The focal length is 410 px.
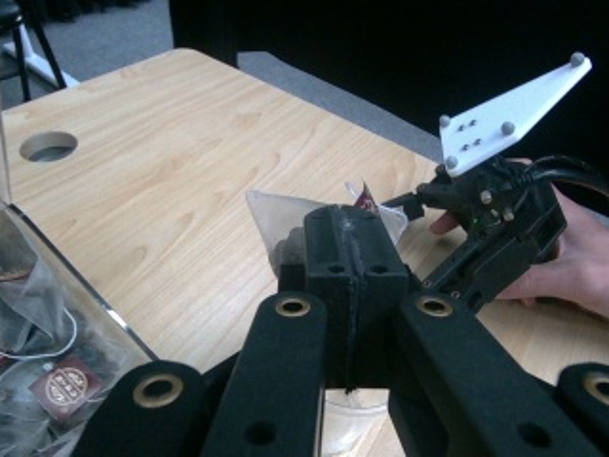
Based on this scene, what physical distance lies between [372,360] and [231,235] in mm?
262

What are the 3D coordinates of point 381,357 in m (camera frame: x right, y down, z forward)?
(0.016, 0.027, 0.085)

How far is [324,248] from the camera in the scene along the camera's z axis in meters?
0.09

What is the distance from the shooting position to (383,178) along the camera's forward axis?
0.41 metres

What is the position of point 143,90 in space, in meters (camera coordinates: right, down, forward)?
(-0.187, -0.161, 0.475)

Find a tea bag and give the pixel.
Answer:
(284, 223)

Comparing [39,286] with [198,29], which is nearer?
[39,286]

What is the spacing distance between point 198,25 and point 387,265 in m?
1.43

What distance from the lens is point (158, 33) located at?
181.7 cm

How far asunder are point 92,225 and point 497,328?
1.057ft

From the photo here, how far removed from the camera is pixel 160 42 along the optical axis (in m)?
1.75

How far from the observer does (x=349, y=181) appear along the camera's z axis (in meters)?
0.39

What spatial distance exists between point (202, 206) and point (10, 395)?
213mm

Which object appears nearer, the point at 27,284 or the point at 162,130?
the point at 27,284

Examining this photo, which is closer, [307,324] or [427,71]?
[307,324]

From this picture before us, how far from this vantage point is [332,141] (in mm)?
445

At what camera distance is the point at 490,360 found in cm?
6.1

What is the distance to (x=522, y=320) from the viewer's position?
12.23 inches
